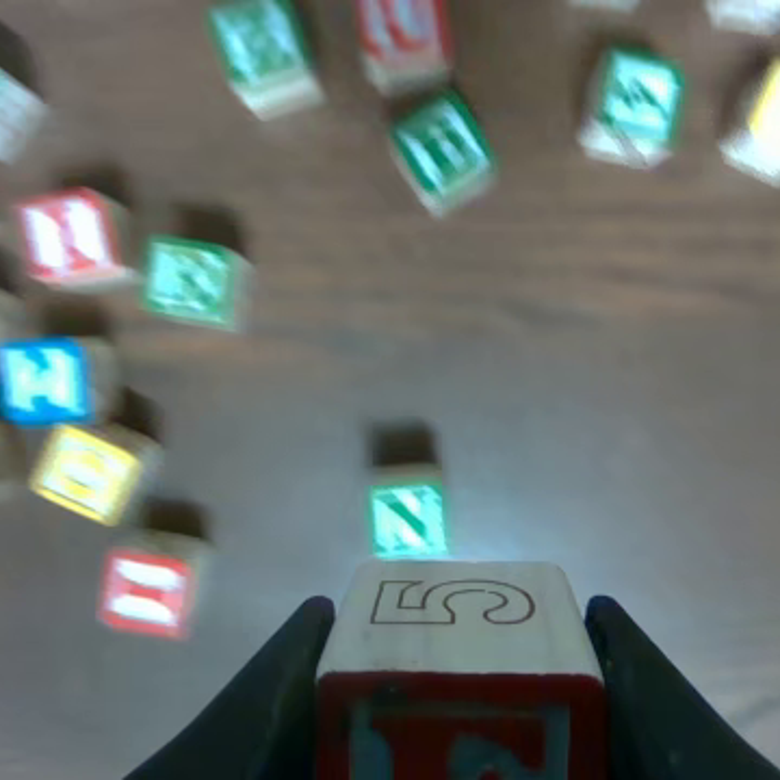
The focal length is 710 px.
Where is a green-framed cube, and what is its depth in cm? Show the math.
Position in the image: (438, 144)
Edge pixels: (406, 176), (483, 130)
Size in pixels = sqrt((483 - 406)^2 + (176 - 130)^2) = 90 px
Physical size ≈ 3.4 cm
Distance = focal length * physical size / size in pixels = 710 * 3.4 / 90 = 26.8 cm
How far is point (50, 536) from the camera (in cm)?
29.9
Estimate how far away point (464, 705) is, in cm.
7.2
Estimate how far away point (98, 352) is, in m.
0.282
